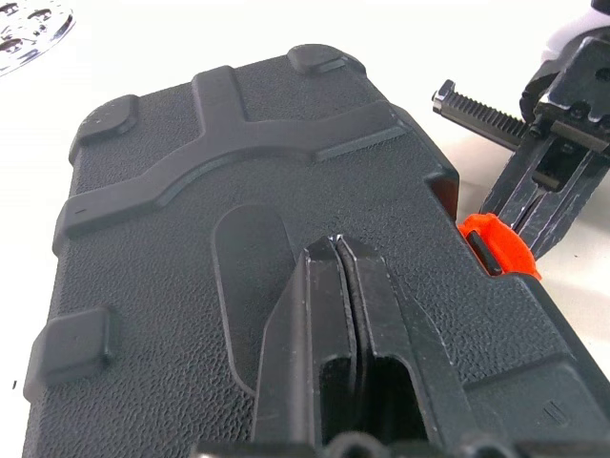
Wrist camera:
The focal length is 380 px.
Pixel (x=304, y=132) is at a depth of 14cm.
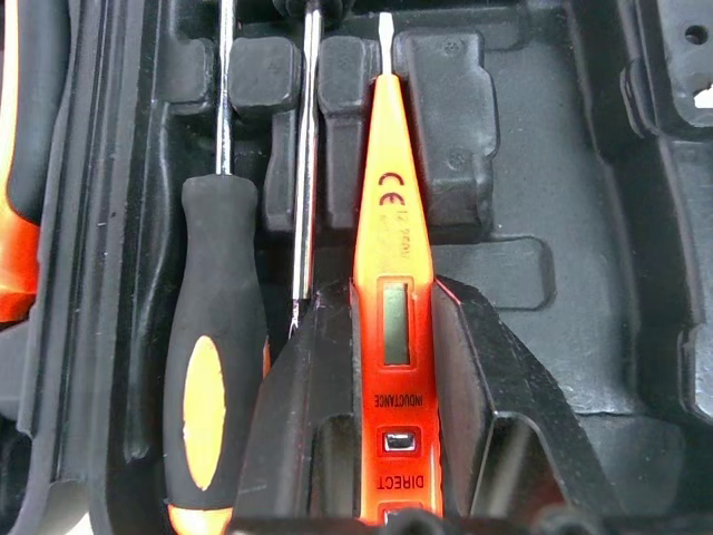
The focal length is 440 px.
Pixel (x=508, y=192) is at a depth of 12cm.
